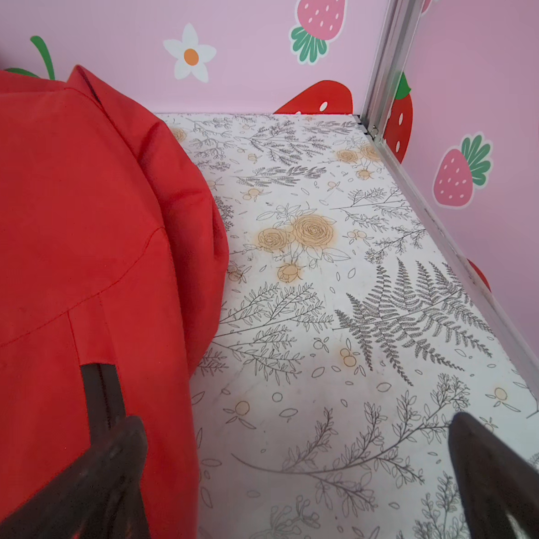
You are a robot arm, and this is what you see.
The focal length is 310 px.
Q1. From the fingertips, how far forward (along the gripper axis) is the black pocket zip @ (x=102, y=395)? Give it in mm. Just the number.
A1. 50

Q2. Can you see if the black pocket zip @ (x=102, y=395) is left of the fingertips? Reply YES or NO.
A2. YES

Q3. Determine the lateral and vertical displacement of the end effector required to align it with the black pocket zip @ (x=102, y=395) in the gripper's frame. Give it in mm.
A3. left: 101 / down: 41

